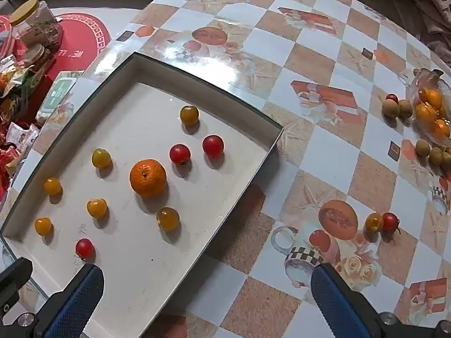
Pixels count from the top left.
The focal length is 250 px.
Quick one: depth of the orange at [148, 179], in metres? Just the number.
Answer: 0.229
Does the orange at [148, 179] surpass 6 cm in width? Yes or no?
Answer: No
